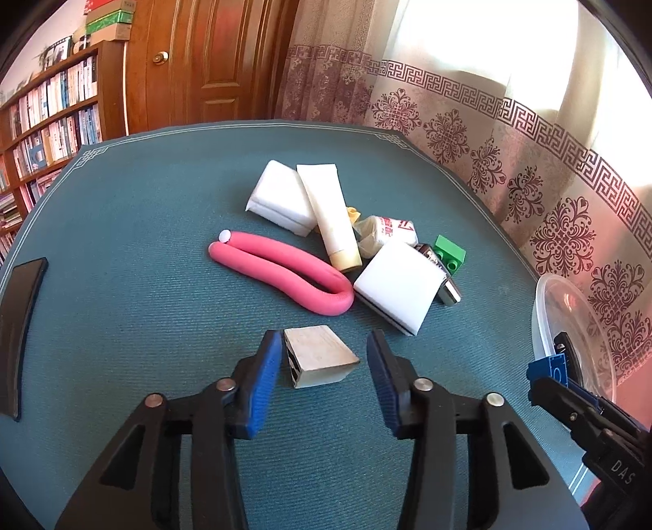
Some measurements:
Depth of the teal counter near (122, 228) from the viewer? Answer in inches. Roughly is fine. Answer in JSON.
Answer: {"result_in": 7}
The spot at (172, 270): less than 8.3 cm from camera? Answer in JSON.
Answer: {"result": false}
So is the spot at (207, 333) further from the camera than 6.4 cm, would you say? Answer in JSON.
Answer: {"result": true}
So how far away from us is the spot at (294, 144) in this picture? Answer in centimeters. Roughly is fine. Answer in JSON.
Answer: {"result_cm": 37}
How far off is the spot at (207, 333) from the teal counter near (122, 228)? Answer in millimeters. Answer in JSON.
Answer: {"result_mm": 156}
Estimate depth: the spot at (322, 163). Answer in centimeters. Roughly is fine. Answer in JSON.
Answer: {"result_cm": 33}
